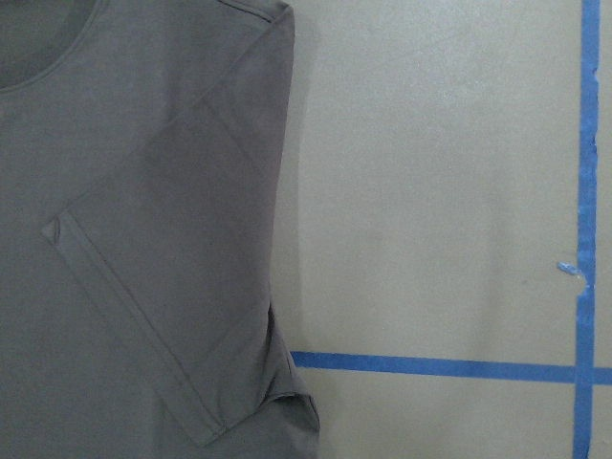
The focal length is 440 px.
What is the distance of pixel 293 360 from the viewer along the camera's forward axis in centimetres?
27.2

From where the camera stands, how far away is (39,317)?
0.948 feet

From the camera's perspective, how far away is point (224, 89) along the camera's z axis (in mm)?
280

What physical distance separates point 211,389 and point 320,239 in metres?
0.114

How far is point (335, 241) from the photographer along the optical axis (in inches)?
10.70

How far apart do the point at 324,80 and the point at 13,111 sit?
21.0 centimetres

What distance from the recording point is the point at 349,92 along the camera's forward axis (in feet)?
0.896

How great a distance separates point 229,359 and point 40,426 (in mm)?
137

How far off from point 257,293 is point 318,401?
76 millimetres

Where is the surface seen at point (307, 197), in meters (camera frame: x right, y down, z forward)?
(0.000, -0.019, 0.274)

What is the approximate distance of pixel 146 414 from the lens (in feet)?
0.909

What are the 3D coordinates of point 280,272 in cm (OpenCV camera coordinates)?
(-1.7, 2.7, 27.5)

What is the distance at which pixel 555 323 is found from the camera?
10.07 inches

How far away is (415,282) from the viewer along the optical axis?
26.6 cm

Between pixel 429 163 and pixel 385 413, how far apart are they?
0.153 meters

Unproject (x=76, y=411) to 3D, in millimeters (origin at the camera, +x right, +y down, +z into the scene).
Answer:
(-148, 118, 284)

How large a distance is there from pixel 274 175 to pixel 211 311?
0.093 m

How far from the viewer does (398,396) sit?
265 millimetres
